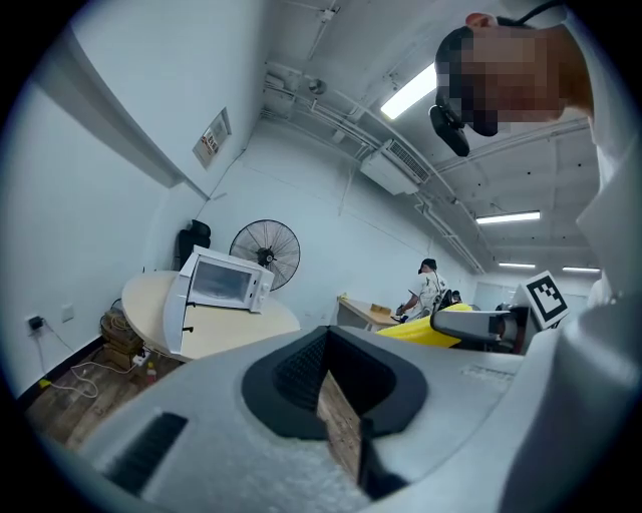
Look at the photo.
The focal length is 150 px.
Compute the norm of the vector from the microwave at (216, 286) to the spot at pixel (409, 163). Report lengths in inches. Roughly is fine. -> Somewhere around 102 inches.
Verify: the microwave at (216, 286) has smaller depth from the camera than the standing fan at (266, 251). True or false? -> True.
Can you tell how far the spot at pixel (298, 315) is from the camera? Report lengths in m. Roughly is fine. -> Roughly 2.24 meters.
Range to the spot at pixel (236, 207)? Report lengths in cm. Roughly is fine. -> The camera is 182 centimeters from the spot at pixel (236, 207).
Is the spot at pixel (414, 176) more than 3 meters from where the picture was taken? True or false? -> False.
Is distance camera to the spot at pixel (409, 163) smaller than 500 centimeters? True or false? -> True.
